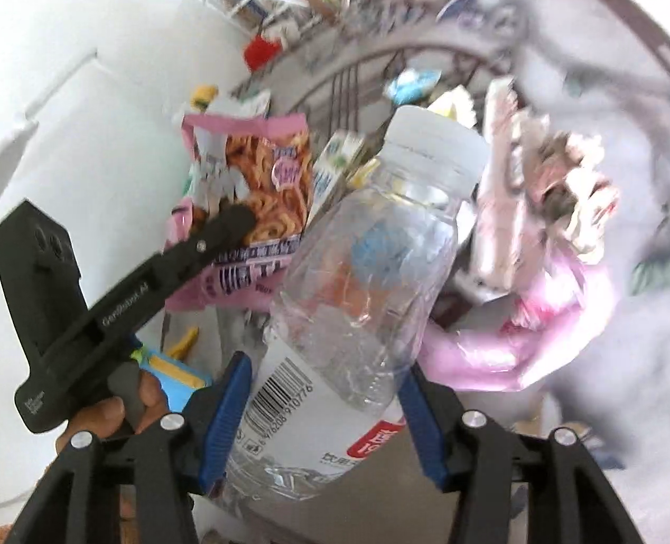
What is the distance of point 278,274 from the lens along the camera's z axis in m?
0.176

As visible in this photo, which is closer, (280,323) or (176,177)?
(280,323)

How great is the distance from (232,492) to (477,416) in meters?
0.361

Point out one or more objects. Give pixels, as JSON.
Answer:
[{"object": "white wall", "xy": [35, 103]}, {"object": "clear empty plastic bottle", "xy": [368, 272]}, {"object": "thin pink plastic bag", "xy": [527, 325]}]

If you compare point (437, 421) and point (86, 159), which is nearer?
point (437, 421)

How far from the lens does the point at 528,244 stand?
0.171 m

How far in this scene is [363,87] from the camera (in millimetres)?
378

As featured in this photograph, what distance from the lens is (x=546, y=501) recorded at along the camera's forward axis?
48mm

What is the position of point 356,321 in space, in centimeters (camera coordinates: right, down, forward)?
(0.6, 1.4, 9.0)

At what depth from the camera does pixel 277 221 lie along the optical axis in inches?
6.66

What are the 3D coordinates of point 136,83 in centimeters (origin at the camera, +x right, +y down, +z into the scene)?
(-47.9, -46.4, 58.6)

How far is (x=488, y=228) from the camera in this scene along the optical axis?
0.633 feet

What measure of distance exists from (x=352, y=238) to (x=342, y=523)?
262 mm

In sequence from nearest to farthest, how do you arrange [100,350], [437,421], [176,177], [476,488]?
[476,488]
[437,421]
[100,350]
[176,177]

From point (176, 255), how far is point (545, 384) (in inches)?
8.98

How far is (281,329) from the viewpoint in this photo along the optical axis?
10.3 cm

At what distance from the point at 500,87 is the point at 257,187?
7.72 inches

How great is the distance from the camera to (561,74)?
0.207 metres
